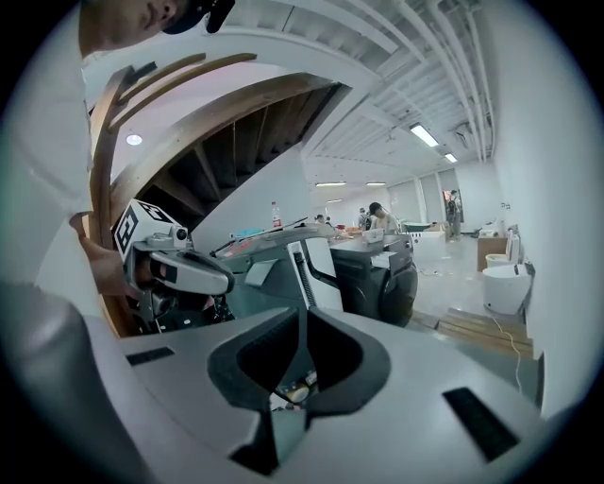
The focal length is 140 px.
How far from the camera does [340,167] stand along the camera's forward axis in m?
3.823

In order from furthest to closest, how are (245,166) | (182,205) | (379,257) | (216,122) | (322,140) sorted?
(322,140) → (245,166) → (182,205) → (379,257) → (216,122)

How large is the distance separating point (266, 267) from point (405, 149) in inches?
173.63

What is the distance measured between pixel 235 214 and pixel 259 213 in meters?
0.315

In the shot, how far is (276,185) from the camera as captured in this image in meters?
1.991

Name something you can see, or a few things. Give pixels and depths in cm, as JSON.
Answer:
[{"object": "washing machine", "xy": [275, 250], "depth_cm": 62.2}, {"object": "black machine", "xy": [387, 279], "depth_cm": 83.2}]

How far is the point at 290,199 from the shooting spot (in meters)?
2.101

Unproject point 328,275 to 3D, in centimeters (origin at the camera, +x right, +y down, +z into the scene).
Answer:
(15.3, 22.1, 83.1)

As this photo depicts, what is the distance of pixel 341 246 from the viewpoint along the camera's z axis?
1.172 meters

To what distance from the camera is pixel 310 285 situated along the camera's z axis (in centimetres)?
71.3

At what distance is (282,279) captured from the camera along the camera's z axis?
0.629 meters

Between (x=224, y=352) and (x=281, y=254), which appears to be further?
(x=281, y=254)

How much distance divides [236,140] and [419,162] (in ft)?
17.480

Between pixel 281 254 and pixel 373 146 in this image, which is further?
pixel 373 146

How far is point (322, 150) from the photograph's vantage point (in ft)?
9.077

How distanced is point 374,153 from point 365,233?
330.3 cm

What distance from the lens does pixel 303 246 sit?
71.6 centimetres

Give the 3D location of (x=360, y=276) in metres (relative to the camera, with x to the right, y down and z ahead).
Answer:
(0.386, 0.253, 0.898)
